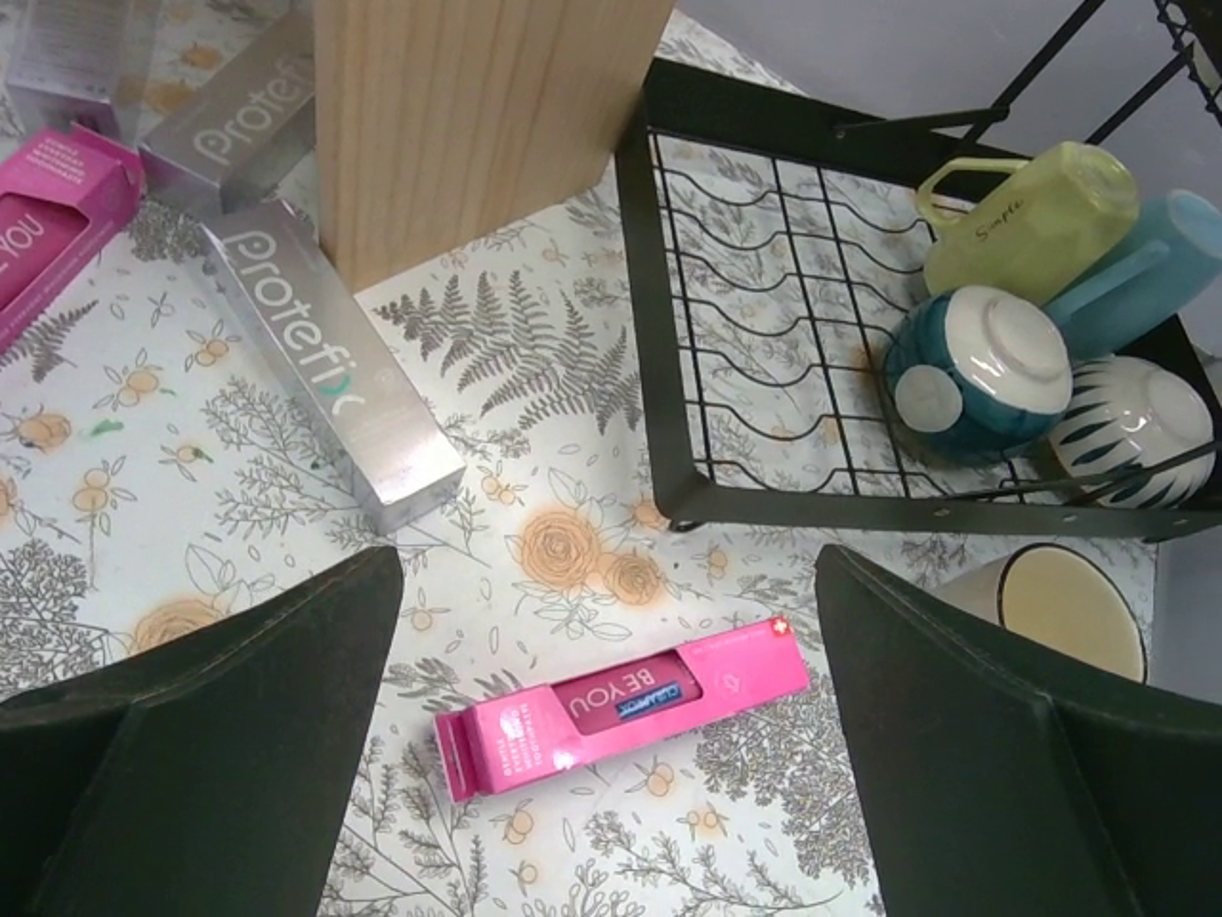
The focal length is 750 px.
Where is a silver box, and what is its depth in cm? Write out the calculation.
Position in the image: (291, 300)
Edge pixels: (234, 214), (429, 509)
Size in the image = √((429 − 234)² + (509 − 214)²) = 354 px
Actual size ≈ 17.1 cm
Depth = focal length × actual size / size in the image = 750 × 17.1 / 354 = 36.2 cm
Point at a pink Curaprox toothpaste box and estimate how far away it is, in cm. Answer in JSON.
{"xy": [524, 736], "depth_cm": 30.7}
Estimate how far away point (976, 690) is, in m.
0.083
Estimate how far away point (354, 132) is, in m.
0.307
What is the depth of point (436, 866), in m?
0.307
